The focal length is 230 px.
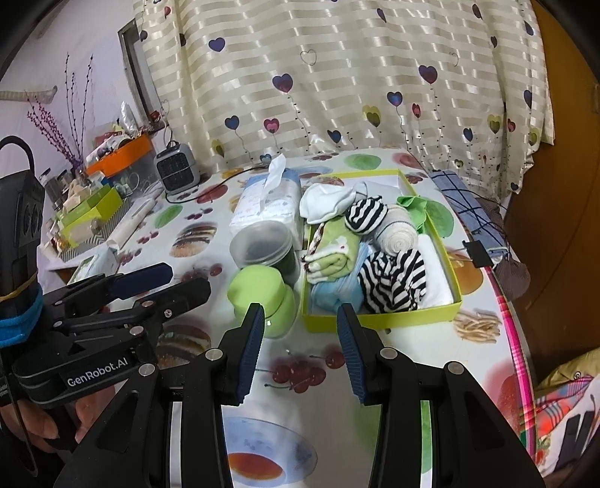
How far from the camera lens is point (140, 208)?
53.7cm

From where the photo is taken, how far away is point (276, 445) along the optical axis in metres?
0.142

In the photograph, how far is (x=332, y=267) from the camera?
209 mm

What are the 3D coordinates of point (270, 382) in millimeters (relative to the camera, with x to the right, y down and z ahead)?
(-26, 120, 187)

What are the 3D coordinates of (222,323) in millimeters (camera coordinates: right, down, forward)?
(-86, 82, 245)

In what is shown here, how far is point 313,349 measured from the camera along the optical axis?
0.205 meters

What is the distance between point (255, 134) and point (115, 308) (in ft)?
1.960

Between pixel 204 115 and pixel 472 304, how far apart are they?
2.617 ft

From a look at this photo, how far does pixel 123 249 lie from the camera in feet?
1.411

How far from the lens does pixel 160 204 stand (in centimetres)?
57.0

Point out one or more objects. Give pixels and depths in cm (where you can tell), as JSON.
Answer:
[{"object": "green folded cloth", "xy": [335, 248], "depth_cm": 20.5}, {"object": "white sock", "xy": [324, 202], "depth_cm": 25.5}, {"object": "clear jar", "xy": [264, 245]}, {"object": "cream roll", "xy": [401, 234], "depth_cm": 21.3}, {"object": "tissue pack", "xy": [264, 206], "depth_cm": 27.3}]

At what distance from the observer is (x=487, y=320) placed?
171 mm

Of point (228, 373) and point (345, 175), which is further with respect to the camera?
point (345, 175)

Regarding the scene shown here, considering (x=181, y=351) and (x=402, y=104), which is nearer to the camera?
(x=181, y=351)

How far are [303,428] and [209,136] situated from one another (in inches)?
30.69

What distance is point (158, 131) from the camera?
0.687 metres

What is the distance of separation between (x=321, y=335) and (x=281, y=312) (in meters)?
0.049

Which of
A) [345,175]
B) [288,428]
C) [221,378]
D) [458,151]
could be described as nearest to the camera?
[221,378]
